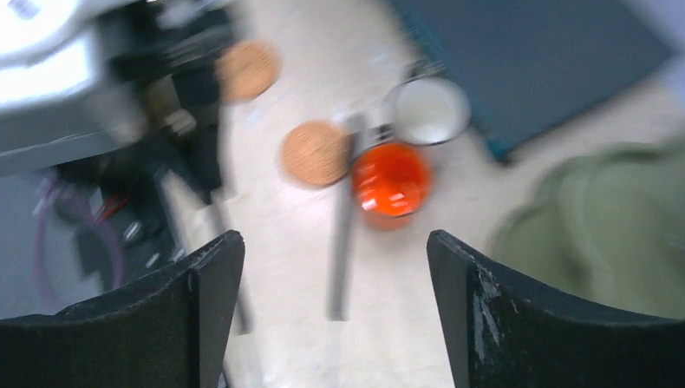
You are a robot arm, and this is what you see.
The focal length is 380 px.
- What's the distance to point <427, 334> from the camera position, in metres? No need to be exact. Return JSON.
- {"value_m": 0.45}
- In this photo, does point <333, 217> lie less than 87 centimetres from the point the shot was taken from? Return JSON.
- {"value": true}
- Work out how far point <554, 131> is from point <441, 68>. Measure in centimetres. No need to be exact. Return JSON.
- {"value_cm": 18}
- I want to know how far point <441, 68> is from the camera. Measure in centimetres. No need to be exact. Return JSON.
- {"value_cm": 51}
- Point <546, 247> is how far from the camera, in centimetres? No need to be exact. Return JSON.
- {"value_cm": 47}
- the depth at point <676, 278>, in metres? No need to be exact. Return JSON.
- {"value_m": 0.33}
